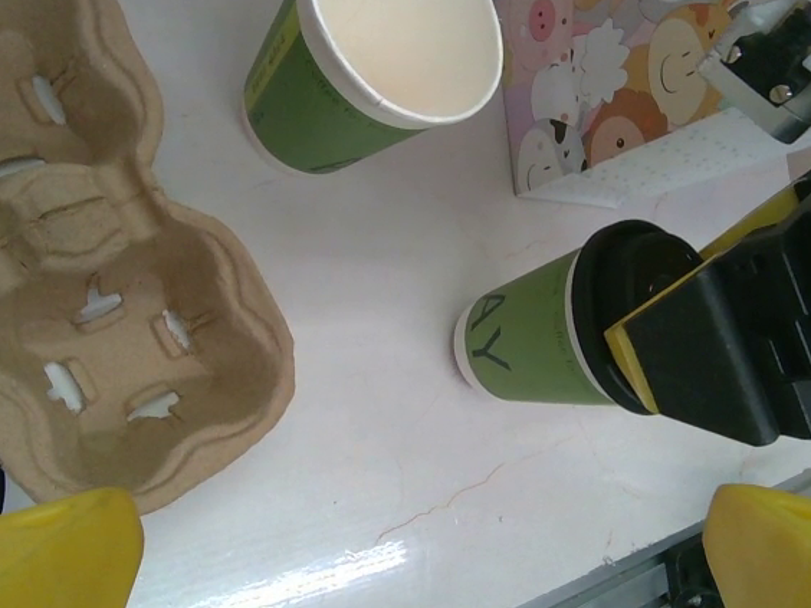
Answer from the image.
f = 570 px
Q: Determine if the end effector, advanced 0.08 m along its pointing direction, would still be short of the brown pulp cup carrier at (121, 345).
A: Yep.
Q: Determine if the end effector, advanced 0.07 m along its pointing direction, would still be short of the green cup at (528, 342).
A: Yep.
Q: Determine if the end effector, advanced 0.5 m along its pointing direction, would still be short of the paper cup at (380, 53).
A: Nope.
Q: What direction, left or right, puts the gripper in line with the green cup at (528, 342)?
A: Right.
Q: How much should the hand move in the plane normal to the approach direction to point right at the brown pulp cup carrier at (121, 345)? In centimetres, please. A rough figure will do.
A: Left: 12 cm, down: 5 cm.
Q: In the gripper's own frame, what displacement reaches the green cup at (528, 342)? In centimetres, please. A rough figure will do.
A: Right: 5 cm, down: 6 cm, forward: 17 cm.
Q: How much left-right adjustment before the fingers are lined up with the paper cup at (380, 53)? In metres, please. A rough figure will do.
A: Left: 0.02 m.
